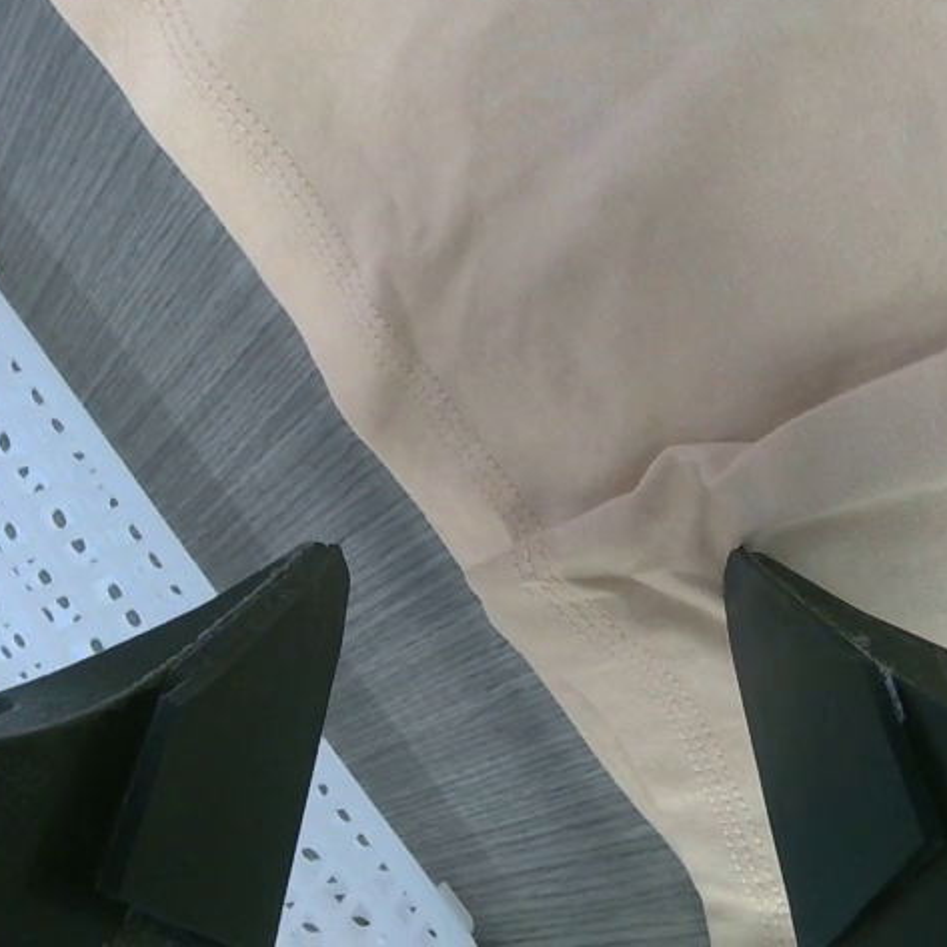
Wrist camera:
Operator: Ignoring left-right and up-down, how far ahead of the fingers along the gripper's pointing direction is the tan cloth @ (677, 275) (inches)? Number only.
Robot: 1.3
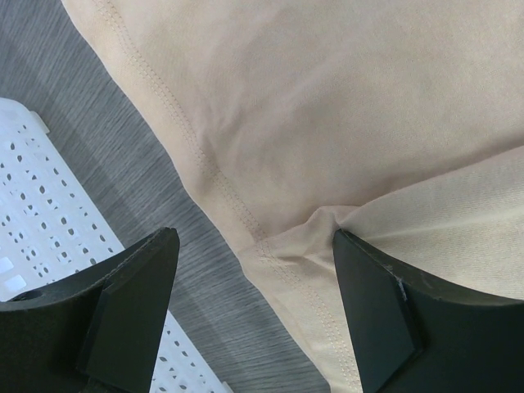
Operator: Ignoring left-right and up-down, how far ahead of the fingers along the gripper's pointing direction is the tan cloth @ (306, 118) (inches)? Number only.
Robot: 1.4
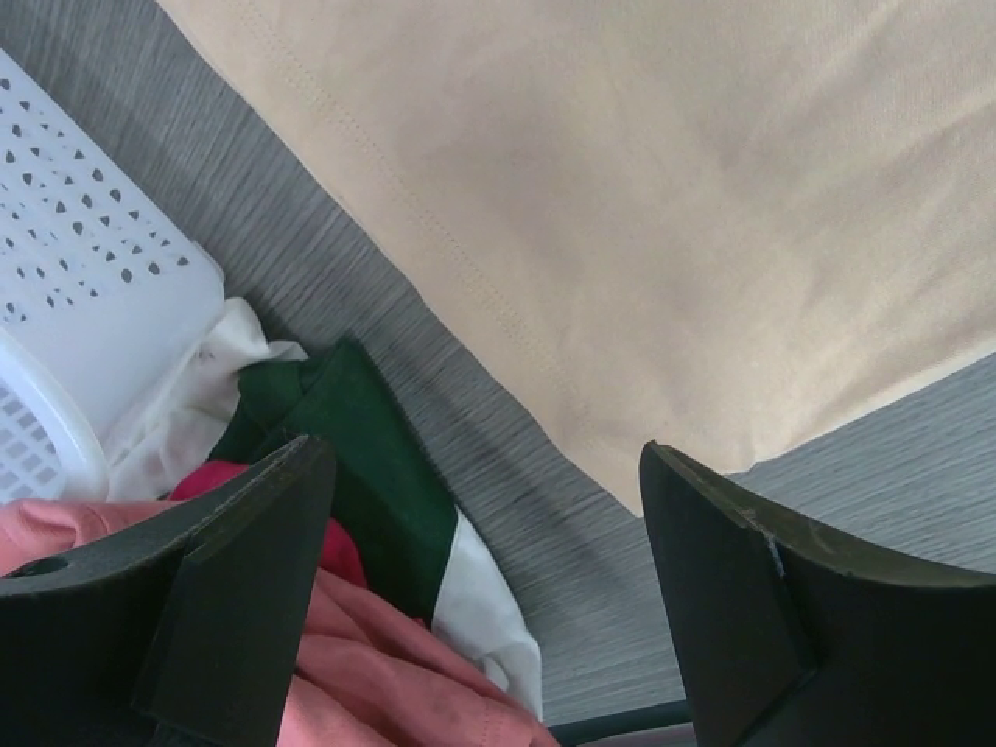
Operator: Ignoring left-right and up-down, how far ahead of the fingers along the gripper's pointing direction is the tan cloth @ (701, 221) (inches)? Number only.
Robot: 2.6
